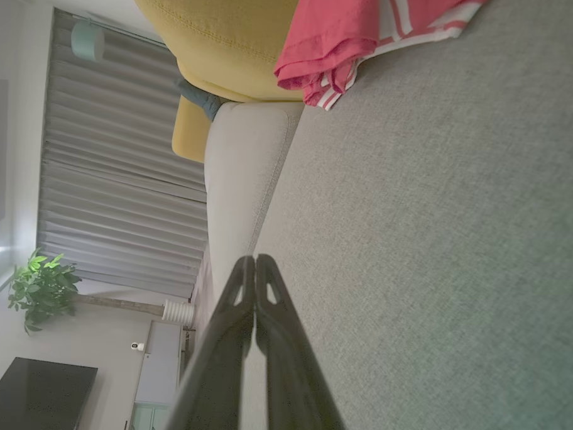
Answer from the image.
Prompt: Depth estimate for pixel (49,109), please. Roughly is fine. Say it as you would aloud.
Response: three hundred seventeen centimetres

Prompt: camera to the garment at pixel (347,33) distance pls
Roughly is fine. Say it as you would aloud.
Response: nineteen centimetres

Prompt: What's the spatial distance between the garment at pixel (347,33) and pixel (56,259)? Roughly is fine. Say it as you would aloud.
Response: four hundred nine centimetres

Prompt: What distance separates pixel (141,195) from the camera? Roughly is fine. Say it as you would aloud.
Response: three hundred seventy-five centimetres

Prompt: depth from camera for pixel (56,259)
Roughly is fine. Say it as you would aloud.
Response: three hundred twenty-three centimetres

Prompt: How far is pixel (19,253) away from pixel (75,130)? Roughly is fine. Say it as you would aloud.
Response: one hundred sixty-seven centimetres

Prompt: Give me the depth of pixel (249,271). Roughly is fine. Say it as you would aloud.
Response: nine centimetres

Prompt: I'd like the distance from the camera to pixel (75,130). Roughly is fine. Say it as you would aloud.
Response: three hundred thirty-two centimetres

